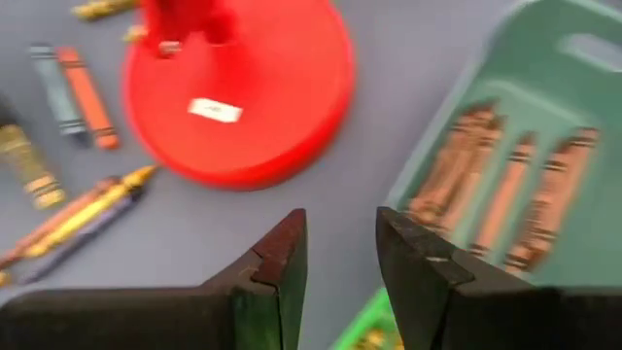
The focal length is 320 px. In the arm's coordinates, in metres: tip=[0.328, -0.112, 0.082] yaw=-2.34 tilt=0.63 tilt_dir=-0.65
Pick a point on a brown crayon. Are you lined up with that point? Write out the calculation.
Brown crayon: at (503, 195)
Going straight down, the gripper lands at: (341, 241)
Gap right in the image ~ 0.094 m
Gap up in the image ~ 0.025 m
Image right, in the arm's axes = (cos(yaw), sin(yaw)) = (cos(-2.34), sin(-2.34)) = (-0.696, -0.718)
Image up, in the arm's axes = (-sin(yaw), cos(yaw)) = (0.718, -0.696)
Move = gap right * image right + gap up * image up = 0.094 * (-0.696, -0.718) + 0.025 * (0.718, -0.696) = (-0.047, -0.085) m
New position = tip + move = (0.328, -0.112) + (-0.047, -0.085) = (0.281, -0.197) m
Distance to move = sqrt((-0.047)**2 + (-0.085)**2) = 0.097 m
Lined up (within 0.02 m)? 0.097 >= 0.02, so no
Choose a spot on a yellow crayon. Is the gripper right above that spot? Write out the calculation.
Yellow crayon: at (134, 180)
Going straight down, the gripper lands at: (341, 241)
Gap right in the image ~ -0.134 m
Gap up in the image ~ 0.038 m
Image right, in the arm's axes = (cos(yaw), sin(yaw)) = (cos(-2.34), sin(-2.34)) = (-0.696, -0.718)
Image up, in the arm's axes = (-sin(yaw), cos(yaw)) = (0.718, -0.696)
Move = gap right * image right + gap up * image up = -0.134 * (-0.696, -0.718) + 0.038 * (0.718, -0.696) = (0.121, 0.070) m
New position = tip + move = (0.328, -0.112) + (0.121, 0.070) = (0.449, -0.042) m
Distance to move = sqrt(0.121**2 + 0.070**2) = 0.140 m
Lined up (within 0.02 m)? 0.140 >= 0.02, so no
